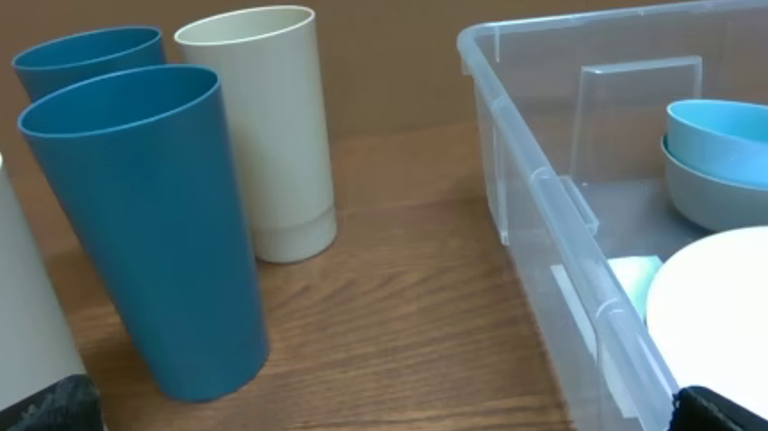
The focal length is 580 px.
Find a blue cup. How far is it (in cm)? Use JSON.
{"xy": [125, 134], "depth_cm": 23.1}
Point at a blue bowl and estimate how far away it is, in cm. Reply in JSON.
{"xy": [742, 143], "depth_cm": 35.0}
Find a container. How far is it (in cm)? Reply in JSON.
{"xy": [580, 75], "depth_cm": 43.6}
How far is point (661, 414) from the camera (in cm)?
12.9
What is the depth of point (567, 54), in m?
0.428
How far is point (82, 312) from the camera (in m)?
0.401
